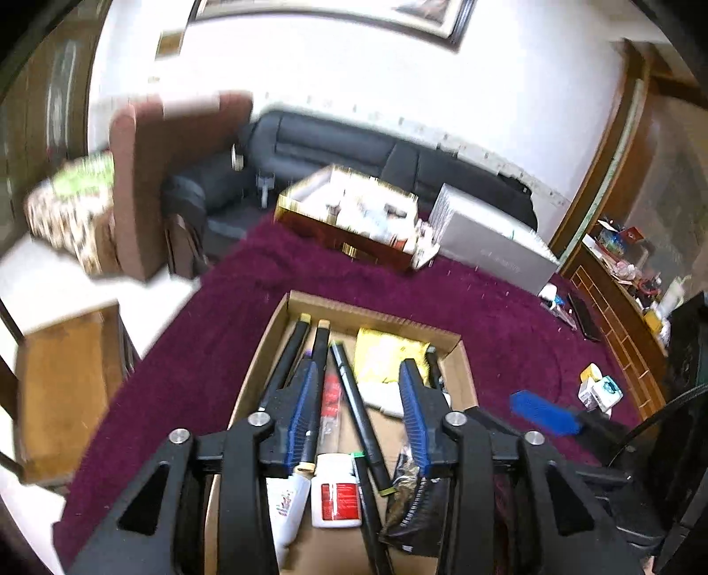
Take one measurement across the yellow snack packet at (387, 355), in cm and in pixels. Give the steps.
True size: about 7.2 cm
Endpoints: (354, 355), (425, 356)
Size in the image = sqrt((425 - 354)^2 + (356 - 355)^2) = 71 px
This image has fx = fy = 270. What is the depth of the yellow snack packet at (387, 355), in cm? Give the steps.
Distance from the camera = focal length * true size / size in the image = 270 * 7.2 / 71 = 27.4 cm
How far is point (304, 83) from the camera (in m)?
1.266
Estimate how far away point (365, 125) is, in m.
1.381
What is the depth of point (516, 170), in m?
1.429
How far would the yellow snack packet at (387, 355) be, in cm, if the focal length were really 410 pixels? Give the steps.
Distance from the camera = focal length * true size / size in the image = 410 * 7.2 / 71 = 41.6 cm
